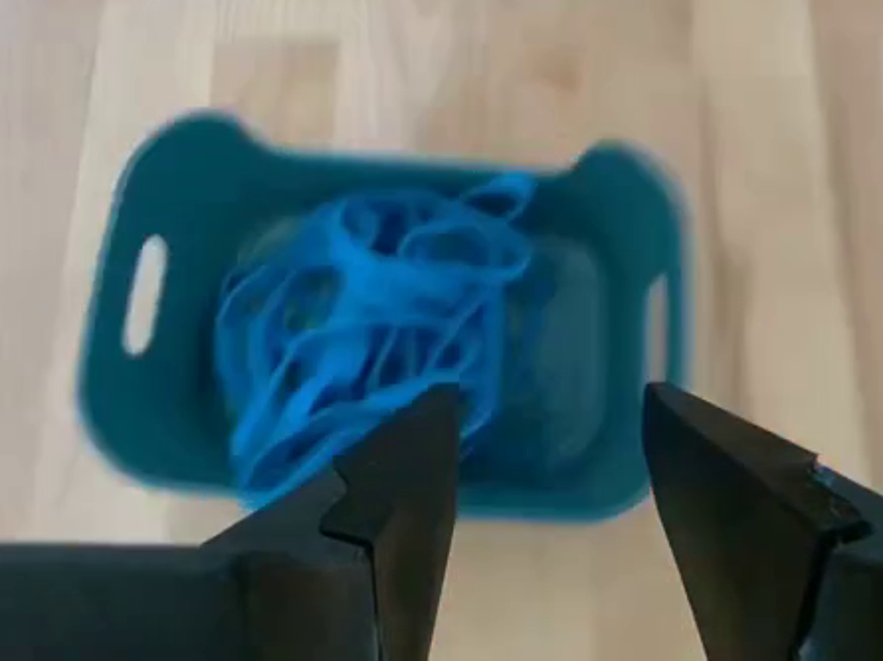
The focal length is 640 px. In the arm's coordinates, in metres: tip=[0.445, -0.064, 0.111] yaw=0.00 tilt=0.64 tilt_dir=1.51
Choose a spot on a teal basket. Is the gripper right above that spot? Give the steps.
Teal basket: at (216, 192)
Where the gripper would land: (517, 459)
Offset right in the picture ~ -0.094 m
Offset up in the picture ~ 0.080 m
Picture right, in the arm's axes = (cos(yaw), sin(yaw)) = (cos(0.00), sin(0.00)) = (1.000, 0.000)
Picture up, in the arm's axes = (-sin(yaw), cos(yaw)) = (0.000, 1.000)
Move = offset right * picture right + offset up * picture up = -0.094 * (1.000, 0.000) + 0.080 * (0.000, 1.000) = (-0.094, 0.080) m
Target = tip + move = (0.445, -0.064) + (-0.094, 0.080) = (0.351, 0.016) m
Distance to move = sqrt((-0.094)**2 + 0.080**2) = 0.123 m
Lined up (within 0.02 m)? 0.123 >= 0.02, so no
